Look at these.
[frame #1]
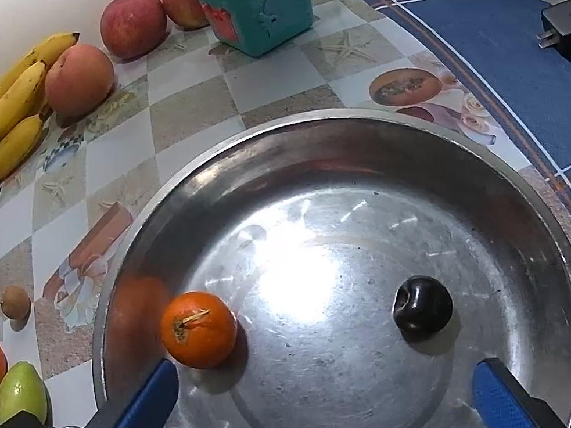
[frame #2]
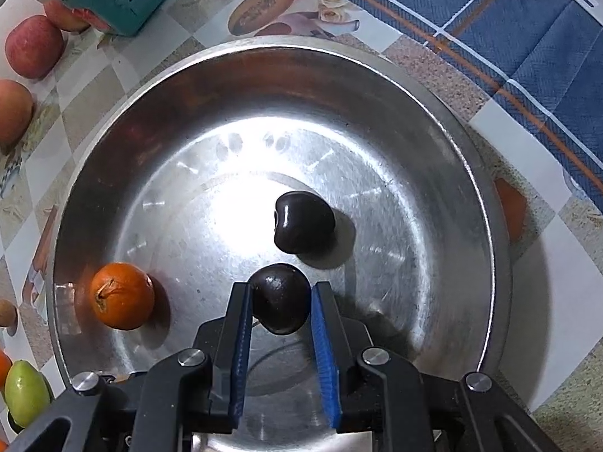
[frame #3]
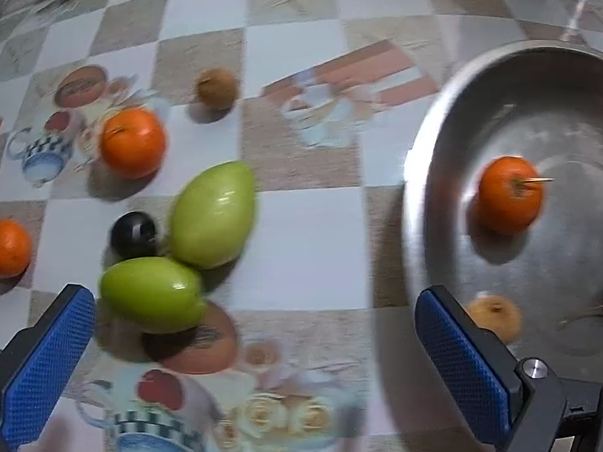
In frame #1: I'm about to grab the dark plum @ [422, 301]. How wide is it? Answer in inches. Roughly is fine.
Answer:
1 inch.
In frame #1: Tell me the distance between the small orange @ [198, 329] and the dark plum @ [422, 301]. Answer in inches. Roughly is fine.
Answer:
4 inches.
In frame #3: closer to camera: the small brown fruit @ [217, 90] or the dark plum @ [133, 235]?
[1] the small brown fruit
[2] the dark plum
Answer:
2
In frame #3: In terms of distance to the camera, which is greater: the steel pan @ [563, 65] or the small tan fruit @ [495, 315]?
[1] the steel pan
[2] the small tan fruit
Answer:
1
